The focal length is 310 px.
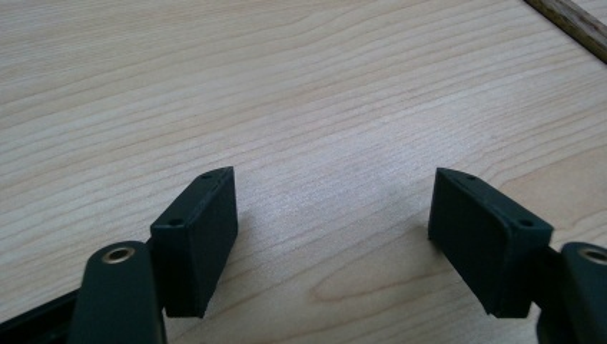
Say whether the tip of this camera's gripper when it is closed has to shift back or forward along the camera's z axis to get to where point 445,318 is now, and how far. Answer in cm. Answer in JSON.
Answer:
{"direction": "back", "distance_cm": 1.8}

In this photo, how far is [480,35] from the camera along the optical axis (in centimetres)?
15.8

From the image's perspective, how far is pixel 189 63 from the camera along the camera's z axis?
0.488 feet

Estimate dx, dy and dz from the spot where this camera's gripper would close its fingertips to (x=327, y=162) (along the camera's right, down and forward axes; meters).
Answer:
(0.000, -0.011, 0.008)

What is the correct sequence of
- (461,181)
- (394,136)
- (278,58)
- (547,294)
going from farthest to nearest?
(278,58) > (394,136) > (461,181) > (547,294)

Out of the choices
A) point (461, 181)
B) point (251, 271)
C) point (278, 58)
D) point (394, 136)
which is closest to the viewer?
point (461, 181)

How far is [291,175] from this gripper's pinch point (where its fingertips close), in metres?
0.02

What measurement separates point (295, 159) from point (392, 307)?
6.2 cm

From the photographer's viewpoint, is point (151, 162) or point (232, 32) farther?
point (232, 32)

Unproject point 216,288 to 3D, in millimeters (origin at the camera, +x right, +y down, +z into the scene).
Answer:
(-28, 37, 100)

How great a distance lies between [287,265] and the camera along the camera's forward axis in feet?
0.34

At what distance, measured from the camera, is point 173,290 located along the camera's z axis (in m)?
0.07

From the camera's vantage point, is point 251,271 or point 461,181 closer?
point 461,181

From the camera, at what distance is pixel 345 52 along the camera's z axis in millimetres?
152

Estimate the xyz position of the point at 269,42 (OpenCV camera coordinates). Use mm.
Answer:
(-17, -65, 156)

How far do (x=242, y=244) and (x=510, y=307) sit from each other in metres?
0.08

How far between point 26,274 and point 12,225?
21 millimetres

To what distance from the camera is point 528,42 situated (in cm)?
15.6

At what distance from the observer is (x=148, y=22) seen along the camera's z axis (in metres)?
0.16

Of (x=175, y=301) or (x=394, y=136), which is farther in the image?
(x=394, y=136)

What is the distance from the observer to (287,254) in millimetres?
105

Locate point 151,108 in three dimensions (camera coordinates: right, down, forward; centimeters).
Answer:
(-6.7, -2.8, 13.5)

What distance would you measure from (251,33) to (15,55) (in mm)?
116

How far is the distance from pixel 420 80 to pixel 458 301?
0.311ft

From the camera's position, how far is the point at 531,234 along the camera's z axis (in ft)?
0.20

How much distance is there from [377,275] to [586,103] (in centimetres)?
12.4

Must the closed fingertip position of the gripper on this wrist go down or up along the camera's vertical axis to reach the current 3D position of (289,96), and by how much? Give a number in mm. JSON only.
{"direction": "up", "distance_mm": 41}
